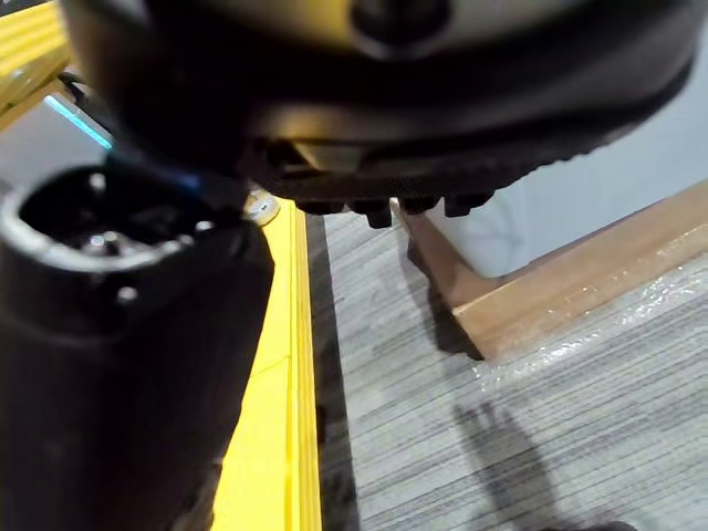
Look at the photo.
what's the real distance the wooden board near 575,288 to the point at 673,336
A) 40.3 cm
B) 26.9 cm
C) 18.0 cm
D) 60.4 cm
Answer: C
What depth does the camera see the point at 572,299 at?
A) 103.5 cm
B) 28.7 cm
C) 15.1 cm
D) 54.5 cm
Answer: D
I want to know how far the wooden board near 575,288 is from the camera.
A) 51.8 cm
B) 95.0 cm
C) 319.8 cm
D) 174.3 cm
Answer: A
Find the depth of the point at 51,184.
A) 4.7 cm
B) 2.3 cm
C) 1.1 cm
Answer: A
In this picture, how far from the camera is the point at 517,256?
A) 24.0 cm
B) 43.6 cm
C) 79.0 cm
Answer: B
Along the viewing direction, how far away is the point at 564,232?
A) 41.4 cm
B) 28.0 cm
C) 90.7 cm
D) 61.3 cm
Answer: A
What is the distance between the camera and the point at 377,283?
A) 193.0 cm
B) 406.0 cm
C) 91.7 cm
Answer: C
